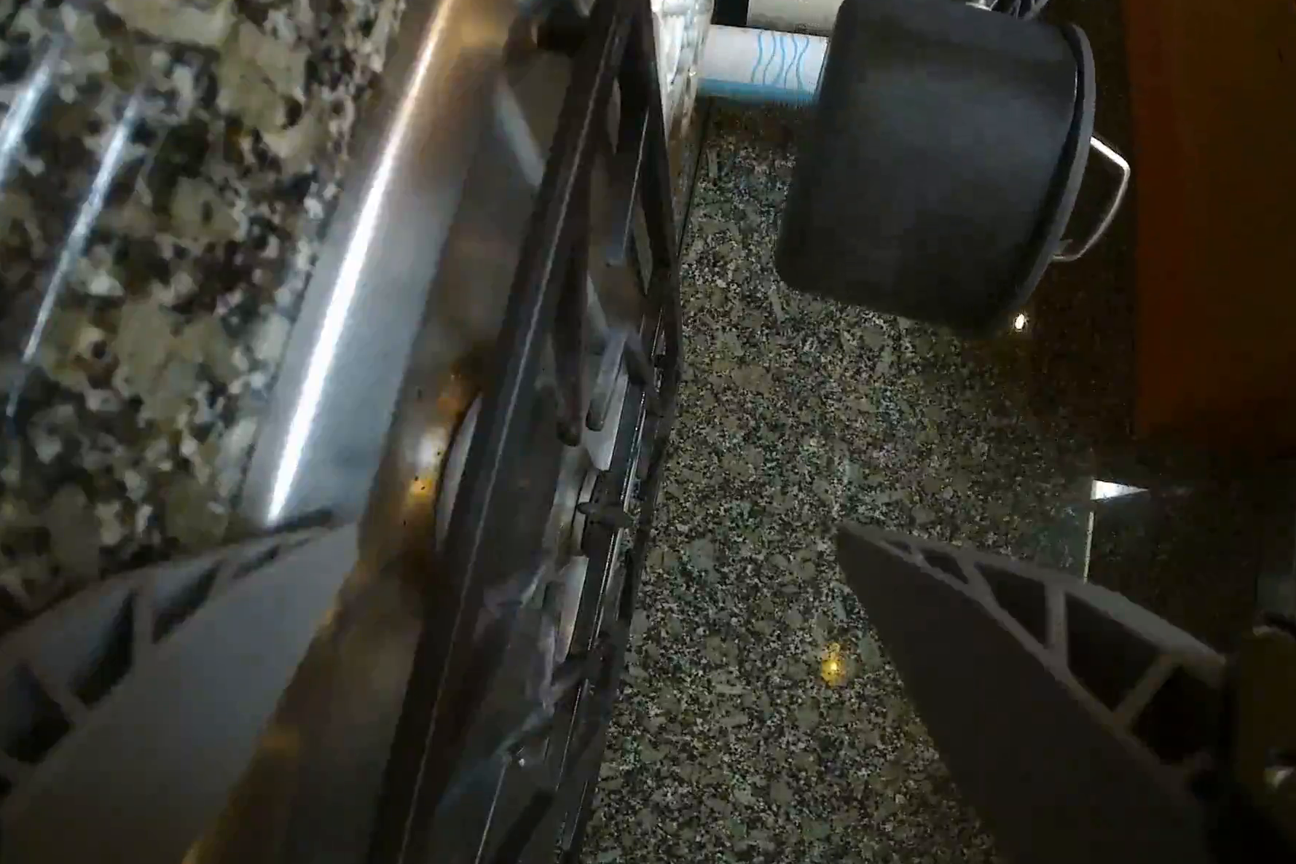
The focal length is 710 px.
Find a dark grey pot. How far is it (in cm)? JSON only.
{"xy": [932, 163], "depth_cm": 26.6}
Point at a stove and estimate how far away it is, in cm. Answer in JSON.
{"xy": [387, 234], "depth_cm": 13.3}
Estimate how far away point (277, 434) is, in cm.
11.6
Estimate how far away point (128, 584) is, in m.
0.077
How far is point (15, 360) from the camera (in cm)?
7.3
